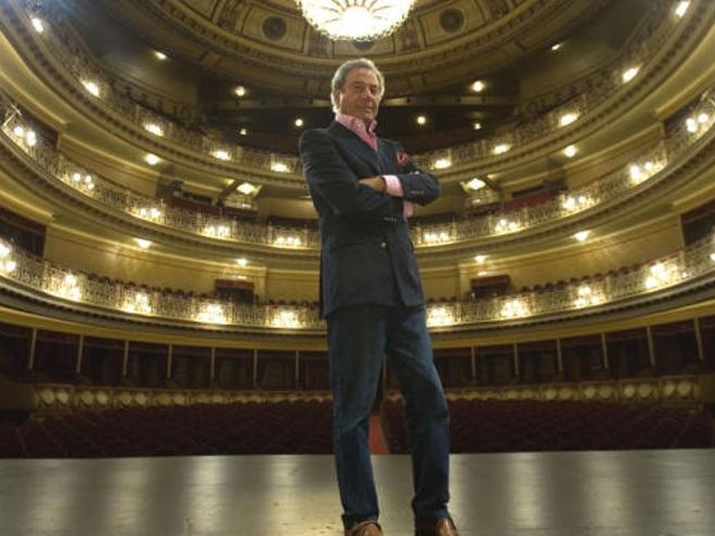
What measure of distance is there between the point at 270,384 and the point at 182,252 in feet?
17.8

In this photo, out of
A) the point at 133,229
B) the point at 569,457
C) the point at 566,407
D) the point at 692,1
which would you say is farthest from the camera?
the point at 133,229

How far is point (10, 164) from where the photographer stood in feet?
37.8

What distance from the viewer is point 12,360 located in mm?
13559

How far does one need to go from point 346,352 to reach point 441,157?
1920 centimetres

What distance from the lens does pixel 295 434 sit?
597 centimetres

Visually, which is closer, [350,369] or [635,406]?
[350,369]

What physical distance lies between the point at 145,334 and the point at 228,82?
11.1 m

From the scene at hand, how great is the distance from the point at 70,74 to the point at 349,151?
1478 centimetres

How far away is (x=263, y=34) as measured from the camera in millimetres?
20961

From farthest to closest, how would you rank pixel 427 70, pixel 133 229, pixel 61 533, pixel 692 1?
pixel 427 70 → pixel 133 229 → pixel 692 1 → pixel 61 533

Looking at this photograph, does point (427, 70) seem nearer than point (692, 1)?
No

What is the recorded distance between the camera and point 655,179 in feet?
43.8

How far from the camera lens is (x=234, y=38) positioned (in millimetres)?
20068

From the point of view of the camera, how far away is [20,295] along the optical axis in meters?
11.4

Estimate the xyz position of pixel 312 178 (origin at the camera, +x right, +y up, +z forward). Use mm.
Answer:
(-146, 291, 1717)

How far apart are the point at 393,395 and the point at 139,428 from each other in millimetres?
11829

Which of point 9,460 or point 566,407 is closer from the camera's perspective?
point 9,460

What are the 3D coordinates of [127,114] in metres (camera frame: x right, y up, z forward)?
(-7.05, 4.71, 16.25)

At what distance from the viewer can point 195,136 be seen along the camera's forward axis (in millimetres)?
18378

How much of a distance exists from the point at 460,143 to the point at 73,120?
13831 millimetres

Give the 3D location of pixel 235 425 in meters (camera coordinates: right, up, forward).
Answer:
(-1.55, -2.00, 6.75)

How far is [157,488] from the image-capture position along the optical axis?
7.34ft
